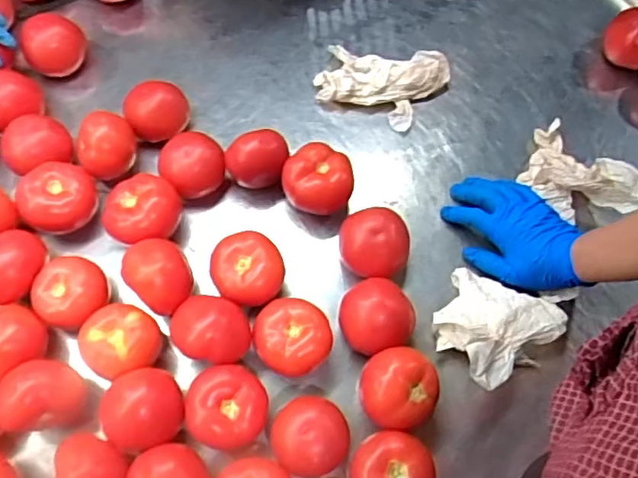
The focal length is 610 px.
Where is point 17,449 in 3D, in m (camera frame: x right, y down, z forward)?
(-0.309, 0.216, 0.621)

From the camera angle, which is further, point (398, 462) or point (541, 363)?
point (541, 363)

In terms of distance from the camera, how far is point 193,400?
57.3 cm

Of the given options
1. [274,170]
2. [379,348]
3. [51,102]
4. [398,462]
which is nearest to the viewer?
[398,462]

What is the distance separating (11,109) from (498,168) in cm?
58.5

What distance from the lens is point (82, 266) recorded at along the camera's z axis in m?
0.63

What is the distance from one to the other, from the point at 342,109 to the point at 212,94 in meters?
0.17

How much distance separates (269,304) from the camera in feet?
2.03

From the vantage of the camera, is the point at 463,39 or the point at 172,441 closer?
the point at 172,441

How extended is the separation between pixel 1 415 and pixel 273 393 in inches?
10.15

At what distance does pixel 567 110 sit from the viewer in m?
0.76

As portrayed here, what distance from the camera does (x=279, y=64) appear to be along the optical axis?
790mm

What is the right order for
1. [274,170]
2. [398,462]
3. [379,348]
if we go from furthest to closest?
[274,170]
[379,348]
[398,462]

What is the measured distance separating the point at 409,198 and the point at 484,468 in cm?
30.7

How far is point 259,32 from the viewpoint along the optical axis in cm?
81.1

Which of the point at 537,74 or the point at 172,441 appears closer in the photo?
the point at 172,441

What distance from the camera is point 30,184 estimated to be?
25.73 inches

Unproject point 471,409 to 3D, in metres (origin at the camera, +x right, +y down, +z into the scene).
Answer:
(0.162, 0.181, 0.641)

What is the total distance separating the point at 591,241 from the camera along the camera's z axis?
2.036ft

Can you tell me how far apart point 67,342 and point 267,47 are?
44.2 cm

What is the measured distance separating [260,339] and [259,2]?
1.577 ft

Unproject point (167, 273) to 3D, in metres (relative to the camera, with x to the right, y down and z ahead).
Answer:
(-0.155, 0.035, 0.618)

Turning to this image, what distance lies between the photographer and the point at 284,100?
0.77m
